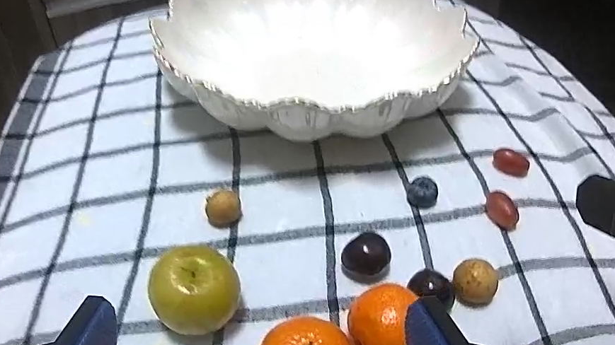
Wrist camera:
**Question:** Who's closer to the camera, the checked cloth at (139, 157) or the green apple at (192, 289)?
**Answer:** The green apple is closer to the camera.

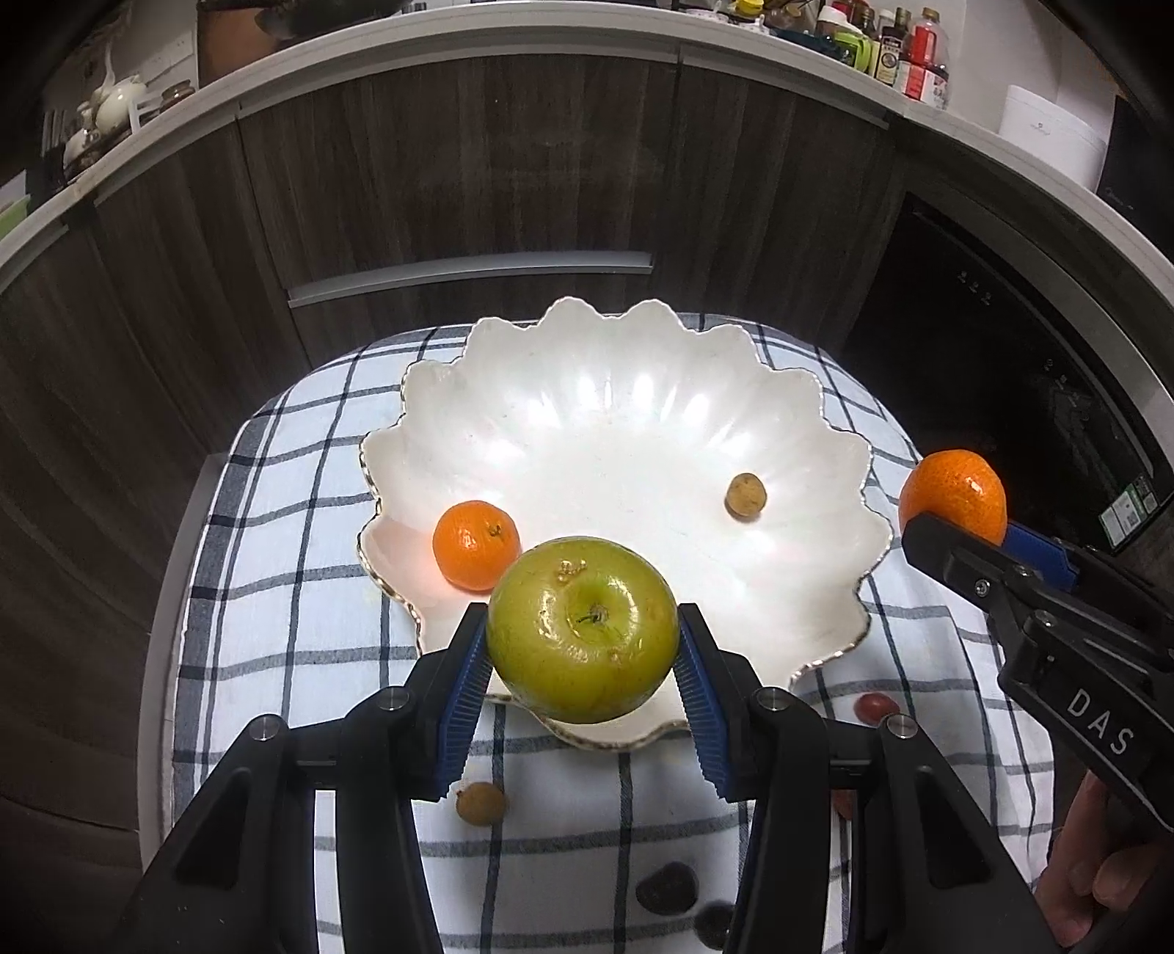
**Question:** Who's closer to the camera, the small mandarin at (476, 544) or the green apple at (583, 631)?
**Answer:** The green apple is closer to the camera.

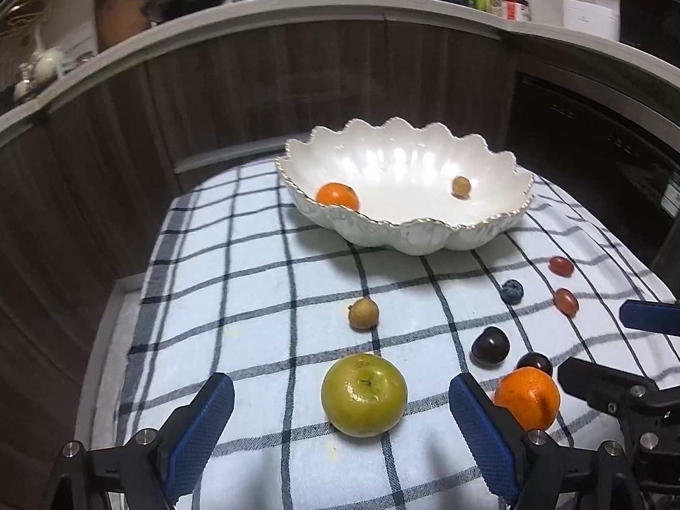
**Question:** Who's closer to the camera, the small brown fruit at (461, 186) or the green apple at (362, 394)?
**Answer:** The green apple is closer to the camera.

